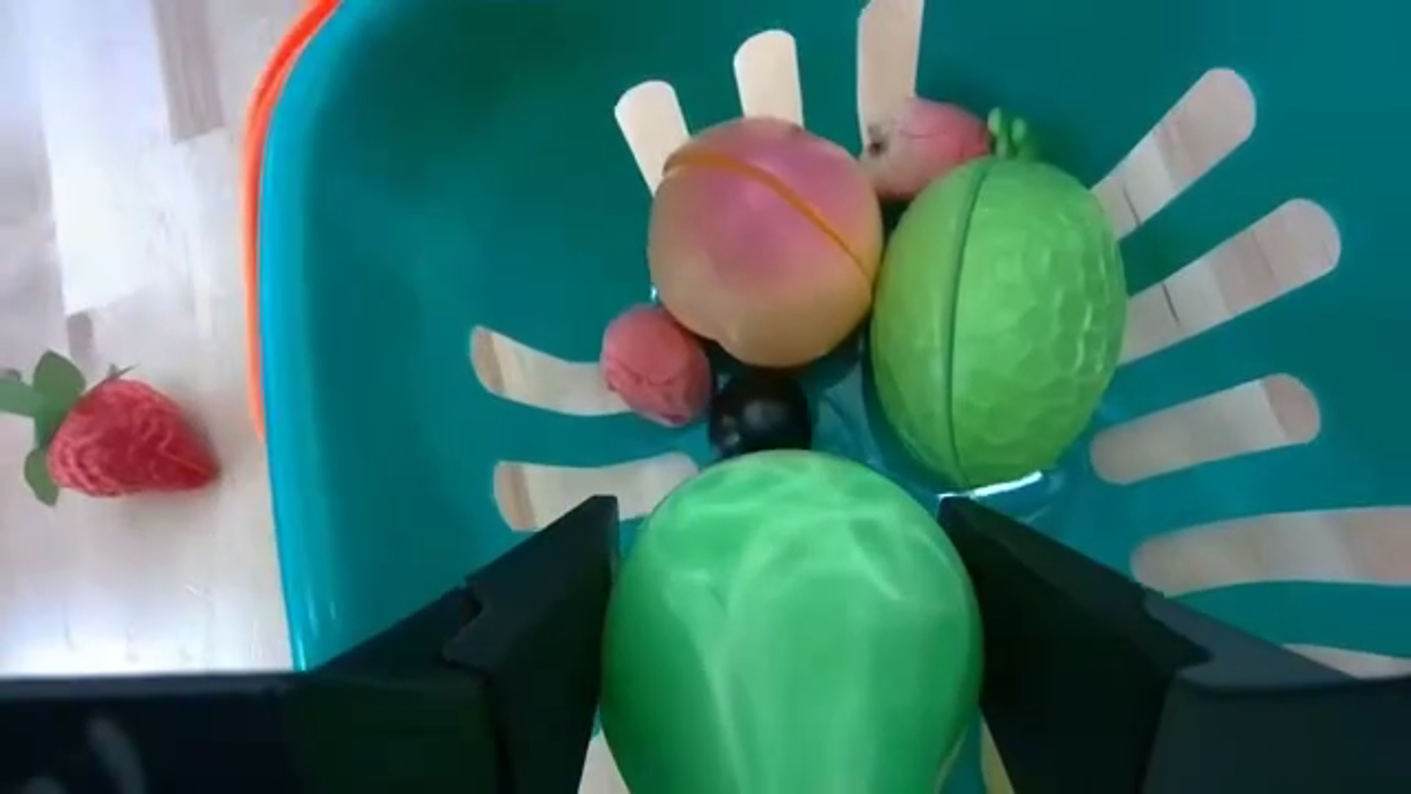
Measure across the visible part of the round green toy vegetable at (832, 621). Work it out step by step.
Actual size ≈ 4.3 cm
Opposite edges: (607, 621), (977, 621)
Size in pixels = 977 - 607 = 370 px
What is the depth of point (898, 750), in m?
0.072
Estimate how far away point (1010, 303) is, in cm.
14.3
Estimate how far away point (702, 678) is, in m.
0.075
